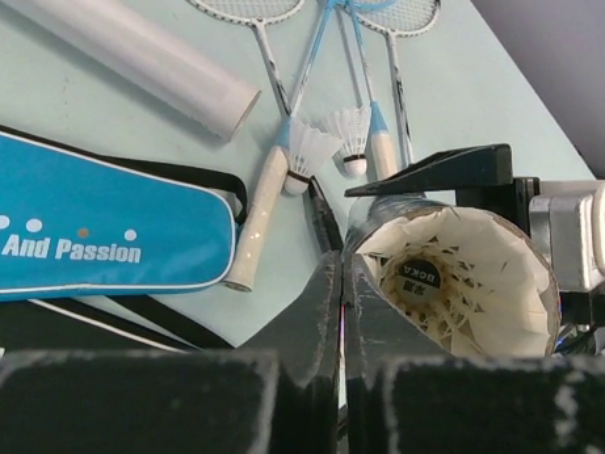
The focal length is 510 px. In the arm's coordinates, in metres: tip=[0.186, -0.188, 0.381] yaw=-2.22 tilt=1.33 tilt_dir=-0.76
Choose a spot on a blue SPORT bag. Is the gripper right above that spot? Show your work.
Blue SPORT bag: pixel (34, 218)
Going straight down, the gripper lands at: (181, 380)
Gap right in the picture ≈ -0.141 m
Gap up in the picture ≈ 0.126 m
Picture right, in the arm's axes = (cos(yaw), sin(yaw)) = (cos(-2.22), sin(-2.22)) = (-0.605, -0.797)
Picture up, in the arm's axes = (-sin(yaw), cos(yaw)) = (0.797, -0.605)
Move = gap right × picture right + gap up × picture up = -0.141 × (-0.605, -0.797) + 0.126 × (0.797, -0.605) = (0.186, 0.036) m
New position = tip + move = (0.186, -0.188) + (0.186, 0.036) = (0.372, -0.152) m
Length of the move = √(0.186² + 0.036²) = 0.189 m
Lined up (within 0.02 m)? 0.189 ≥ 0.02, so no
